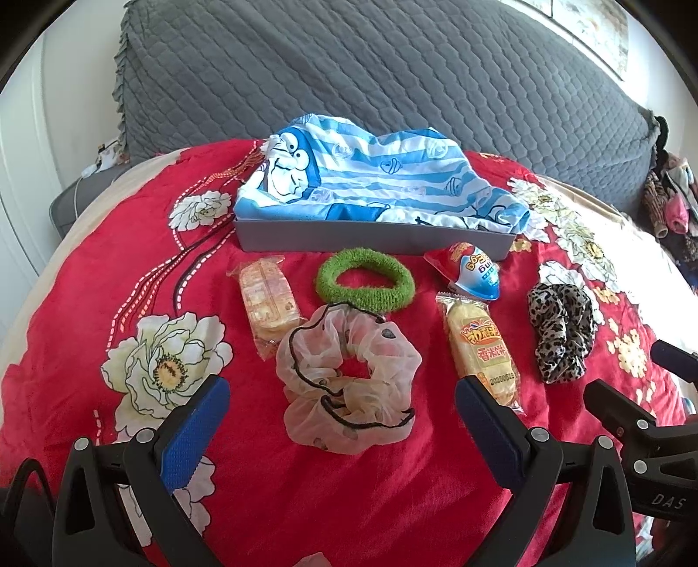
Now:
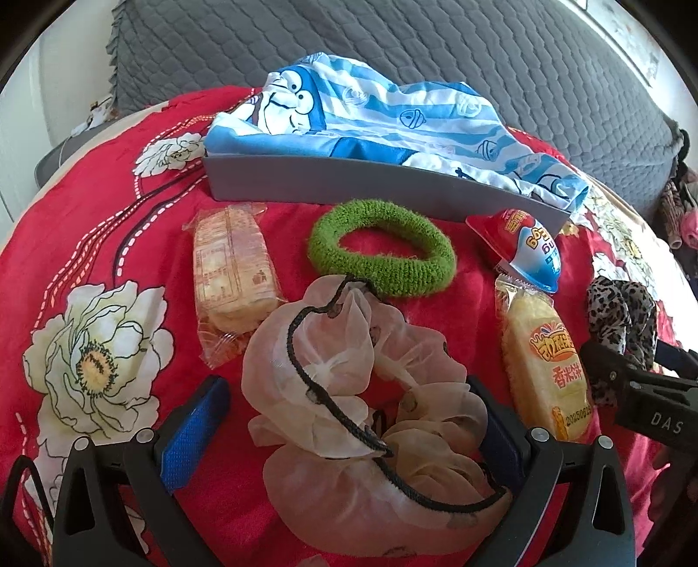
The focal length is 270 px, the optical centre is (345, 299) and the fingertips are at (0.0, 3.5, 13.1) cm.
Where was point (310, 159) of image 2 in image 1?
[312, 222]
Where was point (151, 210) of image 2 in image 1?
[195, 259]
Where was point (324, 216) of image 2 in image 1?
[325, 263]
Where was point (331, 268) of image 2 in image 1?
[331, 298]
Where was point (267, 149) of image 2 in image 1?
[281, 216]
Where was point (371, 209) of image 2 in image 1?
[356, 255]
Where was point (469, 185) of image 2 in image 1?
[426, 229]
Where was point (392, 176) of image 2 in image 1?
[370, 229]
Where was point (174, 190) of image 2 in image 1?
[210, 243]
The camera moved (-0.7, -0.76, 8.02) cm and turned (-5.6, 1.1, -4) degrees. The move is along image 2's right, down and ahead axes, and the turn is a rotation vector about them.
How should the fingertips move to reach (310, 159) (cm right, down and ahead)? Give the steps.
Match in image 1: (312, 222)
Lens distortion: too large to triangulate
Depth by eye ≈ 15.8 cm
Right of the camera ≈ -2.2 cm
Down from the camera ≈ -9.1 cm
Offset = (right, down, depth) − fingertips = (-2.2, -9.1, 15.8) − (0.0, 3.5, 13.1) = (-2.2, -12.6, 2.7) cm
Between the fingers? no
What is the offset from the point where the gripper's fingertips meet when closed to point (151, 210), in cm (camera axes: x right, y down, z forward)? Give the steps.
Match in image 1: (195, 259)
Lens distortion: too large to triangulate
Depth by eye ≈ 16.4 cm
Right of the camera ≈ -15.3 cm
Down from the camera ≈ -7.0 cm
Offset = (right, down, depth) − fingertips = (-15.3, -7.0, 16.4) − (0.0, 3.5, 13.1) = (-15.3, -10.5, 3.3) cm
Between the fingers? no
